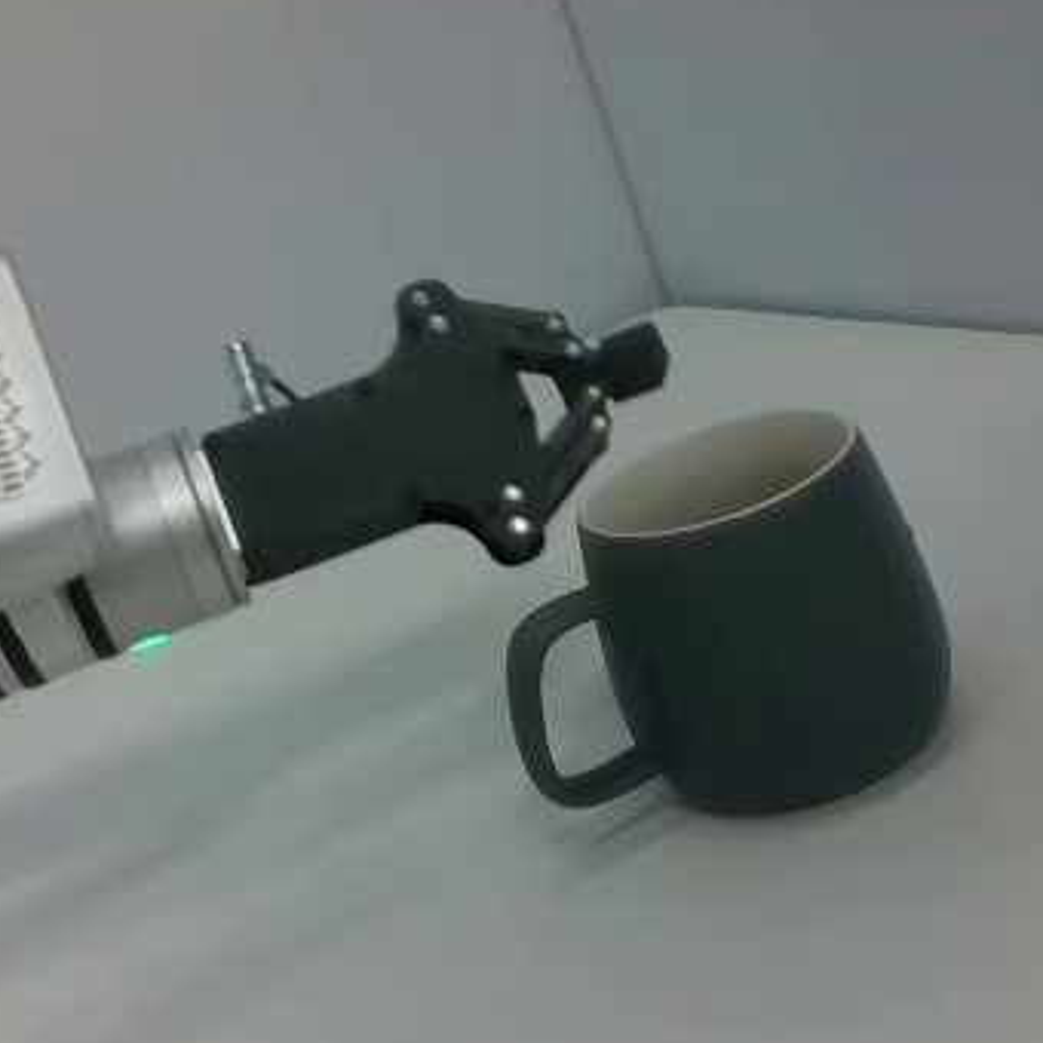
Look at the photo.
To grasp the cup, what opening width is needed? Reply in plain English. About 115 mm, judging by the image.
